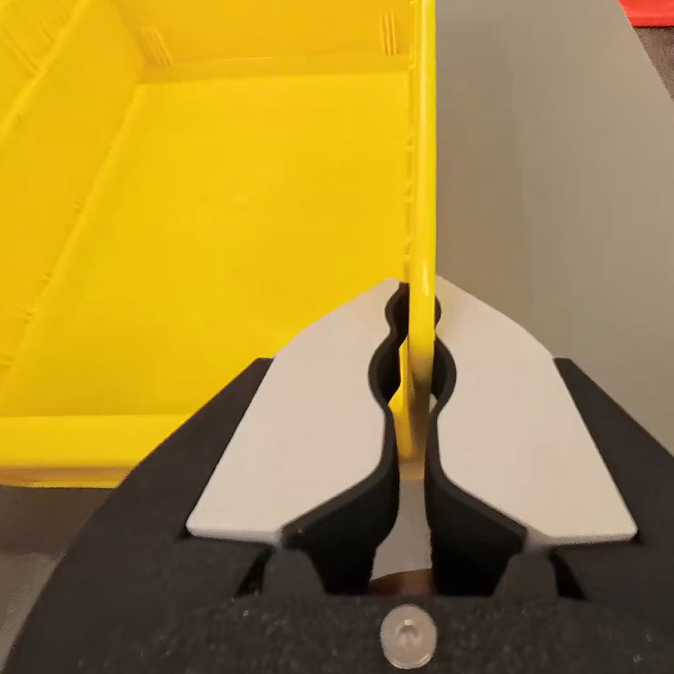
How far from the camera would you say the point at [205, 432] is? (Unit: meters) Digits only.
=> 0.083
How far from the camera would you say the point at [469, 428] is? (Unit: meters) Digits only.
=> 0.077
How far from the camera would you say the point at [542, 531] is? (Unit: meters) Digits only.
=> 0.061
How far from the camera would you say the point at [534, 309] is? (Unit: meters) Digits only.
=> 0.202
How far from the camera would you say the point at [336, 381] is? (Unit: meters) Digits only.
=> 0.090
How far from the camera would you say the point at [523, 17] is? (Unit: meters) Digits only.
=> 0.319
